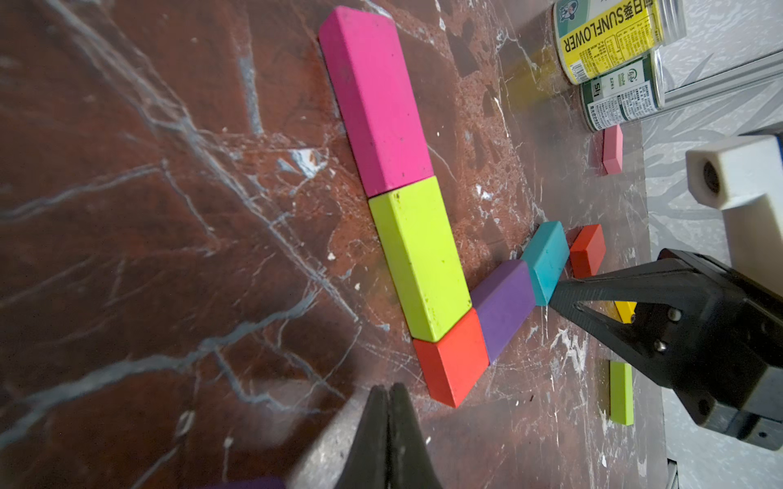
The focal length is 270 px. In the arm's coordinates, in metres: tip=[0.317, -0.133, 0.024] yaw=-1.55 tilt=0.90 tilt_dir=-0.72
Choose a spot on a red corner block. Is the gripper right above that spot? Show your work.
Red corner block: at (455, 360)
Spot straight below the gripper: (366, 387)
Error right in the picture ≈ 0.036 m
Error up in the picture ≈ 0.006 m
Picture right, in the arm's axes = (cos(yaw), sin(yaw)) = (cos(-1.55), sin(-1.55)) = (0.021, -1.000)
Picture up, in the arm's axes = (-sin(yaw), cos(yaw)) = (1.000, 0.021)
Move = error right × picture right + error up × picture up = 0.036 × (0.021, -1.000) + 0.006 × (1.000, 0.021) = (0.007, -0.036) m
New position = tip + move = (0.317, -0.133) + (0.007, -0.036) = (0.324, -0.169) m
Length of the move = √(0.007² + (-0.036)²) = 0.037 m
Lined up (within 0.02 m)? 0.037 ≥ 0.02, so no
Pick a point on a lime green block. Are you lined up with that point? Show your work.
Lime green block: at (409, 211)
Spot straight below the gripper: (366, 387)
Error right in the picture ≈ 0.007 m
Error up in the picture ≈ 0.063 m
Picture right, in the arm's axes = (cos(yaw), sin(yaw)) = (cos(-1.55), sin(-1.55)) = (0.021, -1.000)
Picture up, in the arm's axes = (-sin(yaw), cos(yaw)) = (1.000, 0.021)
Move = error right × picture right + error up × picture up = 0.007 × (0.021, -1.000) + 0.063 × (1.000, 0.021) = (0.063, -0.006) m
New position = tip + move = (0.317, -0.133) + (0.063, -0.006) = (0.380, -0.139) m
Length of the move = √(0.063² + (-0.006)²) = 0.063 m
Lined up (within 0.02 m)? 0.063 ≥ 0.02, so no
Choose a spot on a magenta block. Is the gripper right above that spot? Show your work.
Magenta block: at (357, 36)
Spot straight below the gripper: (366, 387)
Error right in the picture ≈ -0.019 m
Error up in the picture ≈ 0.117 m
Picture right, in the arm's axes = (cos(yaw), sin(yaw)) = (cos(-1.55), sin(-1.55)) = (0.021, -1.000)
Picture up, in the arm's axes = (-sin(yaw), cos(yaw)) = (1.000, 0.021)
Move = error right × picture right + error up × picture up = -0.019 × (0.021, -1.000) + 0.117 × (1.000, 0.021) = (0.117, 0.021) m
New position = tip + move = (0.317, -0.133) + (0.117, 0.021) = (0.434, -0.112) m
Length of the move = √(0.117² + 0.021²) = 0.119 m
Lined up (within 0.02 m)? 0.119 ≥ 0.02, so no
